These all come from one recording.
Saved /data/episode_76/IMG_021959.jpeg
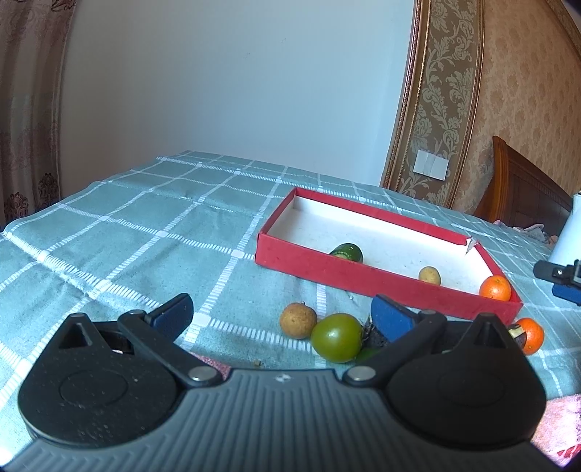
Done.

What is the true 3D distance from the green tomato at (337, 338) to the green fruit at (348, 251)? 10.6 centimeters
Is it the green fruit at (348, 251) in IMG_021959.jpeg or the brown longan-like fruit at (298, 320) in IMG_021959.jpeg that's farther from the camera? the green fruit
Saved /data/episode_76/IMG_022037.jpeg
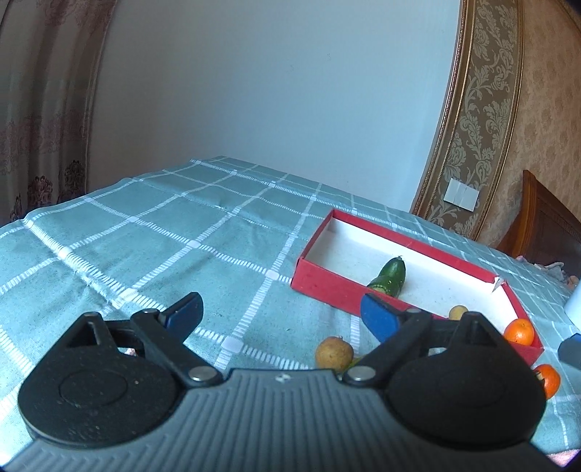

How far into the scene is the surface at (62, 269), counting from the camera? 17.4 centimeters
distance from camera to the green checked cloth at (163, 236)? 27.5 centimeters
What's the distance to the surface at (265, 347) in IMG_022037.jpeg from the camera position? 17.9 centimeters
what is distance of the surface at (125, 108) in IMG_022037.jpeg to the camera 77.0 centimeters
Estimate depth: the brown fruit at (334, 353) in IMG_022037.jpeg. 16.4 centimeters
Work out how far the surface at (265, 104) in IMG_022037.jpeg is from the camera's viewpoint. 80.8 centimeters
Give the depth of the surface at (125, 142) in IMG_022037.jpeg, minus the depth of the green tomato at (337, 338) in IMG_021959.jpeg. 66.3 centimeters
